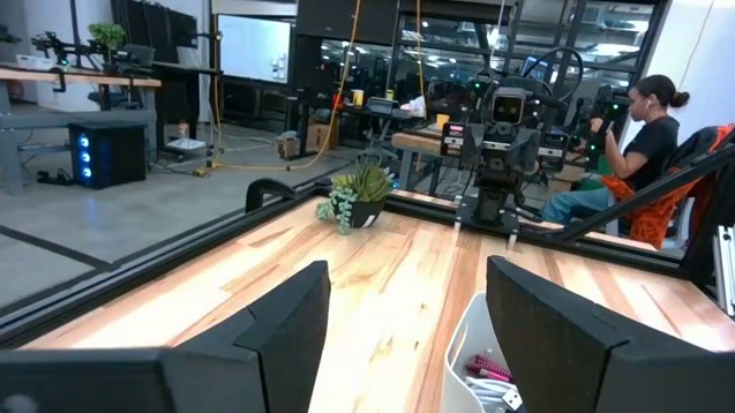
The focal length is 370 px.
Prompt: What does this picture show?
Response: A wooden worktable in a robotics workspace, seen between dark gripper fingers, with a potted plant, a white container of cables and a robotic device on it, and a person seated in the background.

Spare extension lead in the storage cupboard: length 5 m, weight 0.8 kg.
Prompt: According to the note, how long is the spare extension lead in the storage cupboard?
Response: 5 m

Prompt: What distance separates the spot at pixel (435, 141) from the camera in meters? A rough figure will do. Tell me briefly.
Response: Looking through the camera, the spot at pixel (435, 141) is about 1.9m away.

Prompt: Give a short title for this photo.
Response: Gripper view of a robotics workshop

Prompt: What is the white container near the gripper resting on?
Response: The white container is on the wooden tabletop.

